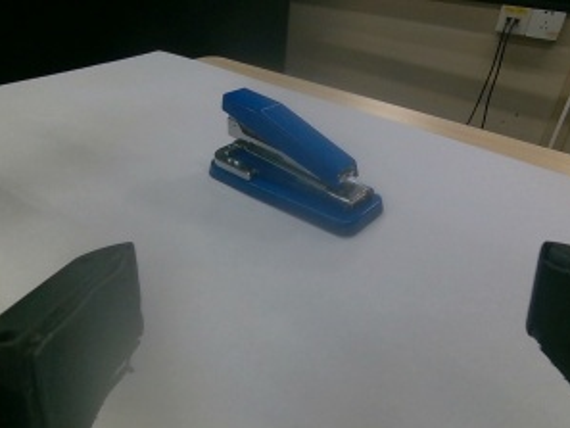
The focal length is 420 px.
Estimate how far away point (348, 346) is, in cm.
19.9
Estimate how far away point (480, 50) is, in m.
1.291
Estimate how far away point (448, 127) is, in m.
0.475
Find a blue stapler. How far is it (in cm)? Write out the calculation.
Location: (281, 164)
Opposite edges: (231, 134), (380, 201)
Apparent size = √((380 − 231)² + (201 − 134)²) = 163 px
Physical size ≈ 12.5 cm
Distance from the camera = focal length × physical size ÷ apparent size = 420 × 12.5 ÷ 163 = 32.2 cm
